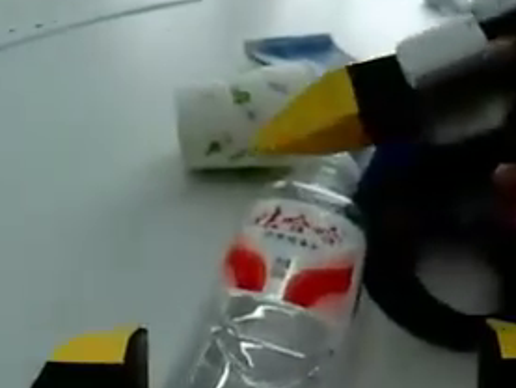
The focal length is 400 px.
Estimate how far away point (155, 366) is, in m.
0.14
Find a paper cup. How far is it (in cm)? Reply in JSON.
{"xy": [218, 114], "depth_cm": 20.6}
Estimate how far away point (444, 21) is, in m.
0.73
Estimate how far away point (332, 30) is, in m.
0.50
